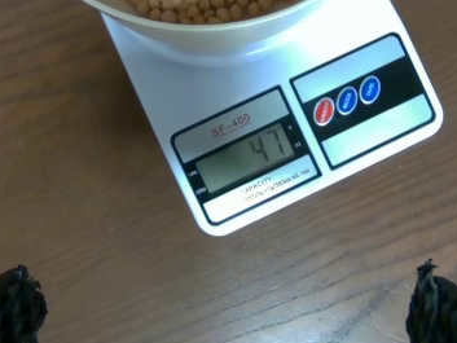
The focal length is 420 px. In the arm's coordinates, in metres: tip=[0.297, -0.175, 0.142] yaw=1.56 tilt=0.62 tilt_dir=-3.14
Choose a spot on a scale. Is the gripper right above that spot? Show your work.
Scale: at (303, 137)
Going straight down, the gripper lands at: (228, 252)
Gap right in the image ≈ 0.040 m
Gap up in the image ≈ 0.063 m
Image right, in the arm's axes = (cos(yaw), sin(yaw)) = (cos(1.56), sin(1.56)) = (0.011, 1.000)
Image up, in the arm's axes = (-sin(yaw), cos(yaw)) = (-1.000, 0.011)
Move = gap right × image right + gap up × image up = 0.040 × (0.011, 1.000) + 0.063 × (-1.000, 0.011) = (-0.063, 0.041) m
New position = tip + move = (0.297, -0.175) + (-0.063, 0.041) = (0.234, -0.134) m
Length of the move = √((-0.063)² + 0.041²) = 0.075 m
Lined up (within 0.02 m)? 0.075 ≥ 0.02, so no
